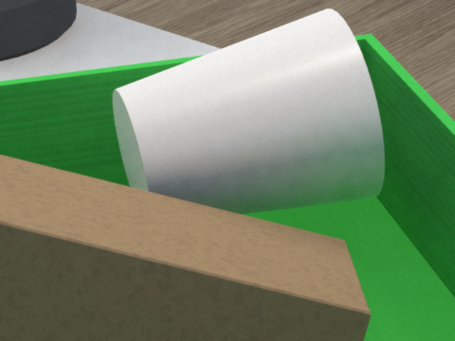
Q: What's the distance to the spot at pixel (145, 59) from the camera position? Roughly is fine.
A: 0.95m
Q: how far between the spot at pixel (163, 154) and the cup located at (259, 123)
Roughly is fine.
A: 0.04m
Q: I need to know which of the spot at pixel (452, 74) and the cup located at (259, 123) is farther from the camera.
A: the spot at pixel (452, 74)
Q: Does the spot at pixel (163, 154) sit beyond the 0.27m mark from the camera? Return a boolean.
A: true
Q: What's the camera's distance to the spot at pixel (3, 122)? Roughly is fine.
A: 0.75m
Q: Range to the spot at pixel (406, 107)? Roughly is fine.
A: 0.73m
Q: distance from camera to the spot at pixel (281, 194)? Roughly is fine.
A: 0.69m
